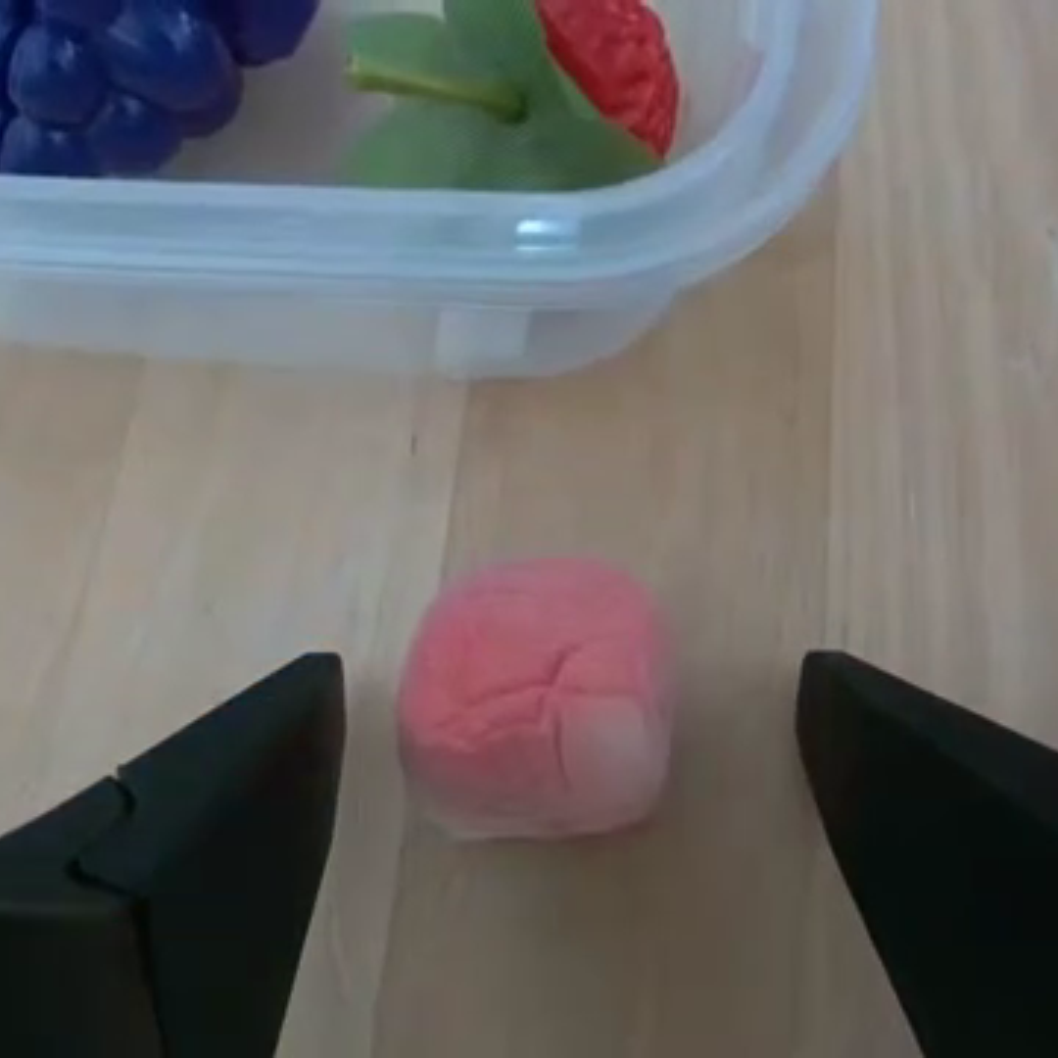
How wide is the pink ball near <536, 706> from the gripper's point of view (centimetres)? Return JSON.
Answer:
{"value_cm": 2.6}
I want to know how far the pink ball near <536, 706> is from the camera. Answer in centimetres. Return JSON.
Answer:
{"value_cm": 8.9}
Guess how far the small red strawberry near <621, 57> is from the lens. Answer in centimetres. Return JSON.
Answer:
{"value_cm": 10.8}
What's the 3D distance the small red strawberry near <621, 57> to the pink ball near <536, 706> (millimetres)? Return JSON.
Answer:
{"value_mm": 74}
